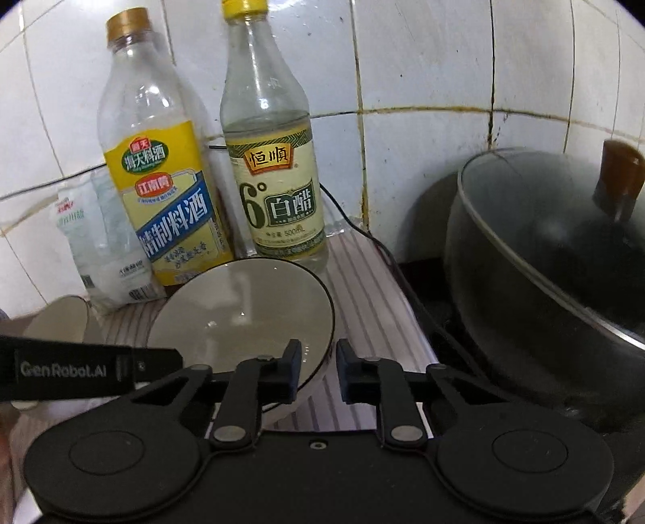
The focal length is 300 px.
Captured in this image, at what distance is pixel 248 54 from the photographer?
0.16 meters

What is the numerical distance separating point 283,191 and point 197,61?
0.14 m

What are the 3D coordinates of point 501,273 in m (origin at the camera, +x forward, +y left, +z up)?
(0.135, -0.094, 0.003)

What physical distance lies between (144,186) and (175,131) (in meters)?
0.05

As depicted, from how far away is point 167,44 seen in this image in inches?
6.60

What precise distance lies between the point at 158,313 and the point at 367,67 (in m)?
0.26

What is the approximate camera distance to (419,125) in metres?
0.26

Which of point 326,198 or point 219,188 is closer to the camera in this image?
point 219,188

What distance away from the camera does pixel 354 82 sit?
223 millimetres

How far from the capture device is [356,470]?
48 mm

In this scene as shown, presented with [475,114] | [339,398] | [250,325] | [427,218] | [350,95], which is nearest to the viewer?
[339,398]

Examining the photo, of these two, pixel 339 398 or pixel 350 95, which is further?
pixel 350 95

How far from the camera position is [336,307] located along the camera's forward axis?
24.7 cm

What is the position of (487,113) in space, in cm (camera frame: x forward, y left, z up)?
(25.2, -18.3, 18.0)

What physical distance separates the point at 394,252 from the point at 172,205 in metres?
0.25

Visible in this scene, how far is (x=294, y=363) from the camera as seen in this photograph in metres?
0.11

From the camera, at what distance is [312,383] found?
131 mm

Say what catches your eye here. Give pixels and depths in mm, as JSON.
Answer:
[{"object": "black lidded wok", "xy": [564, 258], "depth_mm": 227}]
